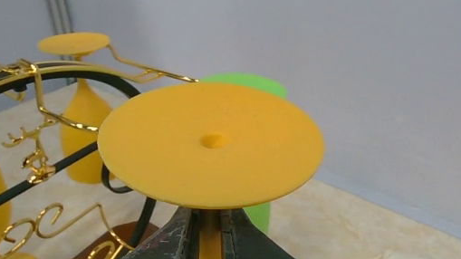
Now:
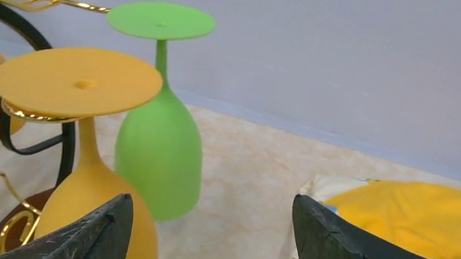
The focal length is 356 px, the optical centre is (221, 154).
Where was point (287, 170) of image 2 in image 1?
[358, 240]
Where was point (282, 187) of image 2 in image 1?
[349, 255]
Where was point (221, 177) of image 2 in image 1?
[289, 236]
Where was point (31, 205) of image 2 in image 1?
[116, 234]
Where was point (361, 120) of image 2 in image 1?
[447, 198]
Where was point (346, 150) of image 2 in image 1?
[427, 228]
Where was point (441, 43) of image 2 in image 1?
out of view
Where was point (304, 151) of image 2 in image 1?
[379, 222]
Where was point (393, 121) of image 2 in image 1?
out of view
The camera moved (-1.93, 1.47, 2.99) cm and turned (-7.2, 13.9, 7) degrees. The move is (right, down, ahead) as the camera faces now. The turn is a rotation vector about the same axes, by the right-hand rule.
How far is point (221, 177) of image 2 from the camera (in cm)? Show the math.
Match in image 1: (289, 236)
Lens distortion: small
With the camera's turn undone = (289, 236) rotated by (7.2, -13.9, -7) degrees = (208, 185)
Shift in x = 208 − 221 = -13 px
Pixels from centre = 208 − 221 = -13 px
Depth = (focal length × move right − pixels from centre × move ahead) ÷ shift = (356 × (-1.93) − (-13) × 2.99) ÷ (-13) = (-687.08 − (-38.87)) ÷ (-13) = -648.21 ÷ (-13) = 49.9 cm
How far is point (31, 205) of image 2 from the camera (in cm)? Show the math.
Match in image 1: (116, 234)
Lens distortion: small
With the camera's turn undone = (116, 234) rotated by (7.2, -13.9, -7) degrees = (26, 213)
Shift in y = 213 − 205 = 8 px, too small to triangulate
Depth by eye ≈ 41.0 cm
